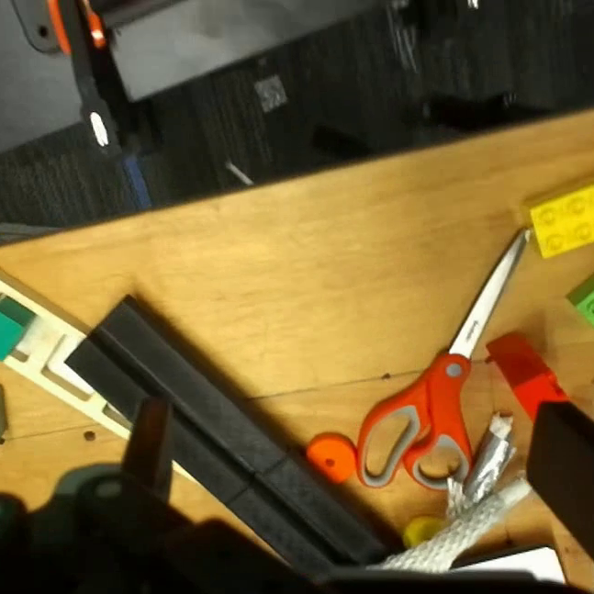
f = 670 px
Operator: Estimate how far from the lens the pale slatted wooden rack at (41,368) is. Use inches.
Robot: 19.5
Operator: Tell me if the orange disc at (333,457) would slide into a 1 in opening without touching the sides. Answer yes or no.
Robot: No.
